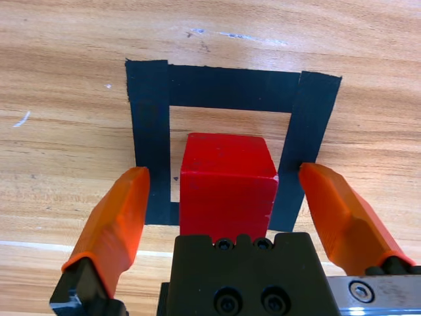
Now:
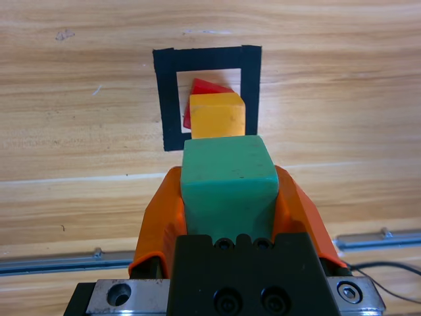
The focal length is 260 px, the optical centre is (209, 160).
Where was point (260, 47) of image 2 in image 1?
[337, 79]
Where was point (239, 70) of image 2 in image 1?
[287, 115]
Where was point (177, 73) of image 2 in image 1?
[172, 108]
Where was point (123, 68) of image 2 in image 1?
[69, 87]
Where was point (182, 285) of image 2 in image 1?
on the gripper
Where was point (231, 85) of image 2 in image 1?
[267, 140]
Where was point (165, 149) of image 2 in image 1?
hidden
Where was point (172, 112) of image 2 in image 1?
[156, 170]
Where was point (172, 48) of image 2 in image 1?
[164, 61]
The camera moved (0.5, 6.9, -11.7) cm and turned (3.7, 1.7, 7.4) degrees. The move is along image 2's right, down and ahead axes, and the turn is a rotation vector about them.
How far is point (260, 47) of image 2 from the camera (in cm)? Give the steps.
In image 1: (337, 79)
Lens distortion: small
With the camera's turn undone = (337, 79) rotated by (-3.7, -1.7, -7.4) degrees = (315, 83)
Disparity in x = 315 - 260 = 55 px
Pixels from centre = 315 - 209 = 106 px
Depth = (focal length * move right - pixels from centre * move ahead) / disparity = (260 * 0.5 - 106 * (-11.7)) / 55 = (130 - (-1240.2)) / 55 = 1370.2 / 55 = 24.9 cm
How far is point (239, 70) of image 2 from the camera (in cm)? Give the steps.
In image 1: (287, 115)
Lens distortion: small
With the camera's turn undone = (287, 115) rotated by (-3.7, -1.7, -7.4) degrees = (273, 123)
Disparity in y = 123 - 70 = 53 px
Pixels from centre = 123 - 160 = -37 px
Depth = (focal length * move down - pixels from centre * move ahead) / disparity = (260 * 6.9 - (-37) * (-11.7)) / 53 = (1794 - 432.9) / 53 = 1361.1 / 53 = 25.7 cm
